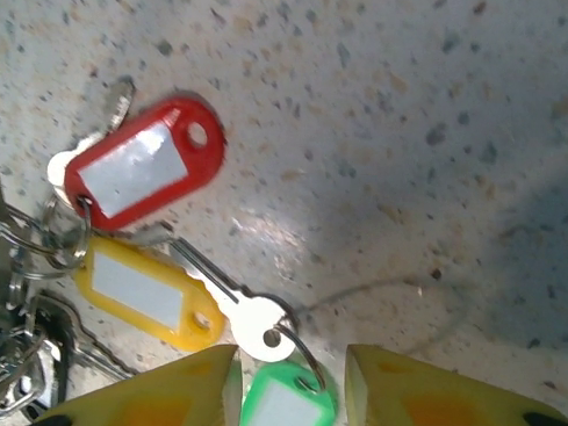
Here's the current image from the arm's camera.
Sliding the camera sideways to centre the red key tag @ (x=157, y=159), which way should it move, right or left? -> left
Trimming one side off the image so that the red key tag @ (x=157, y=159) stays in, which side goes, the left or right? -> right
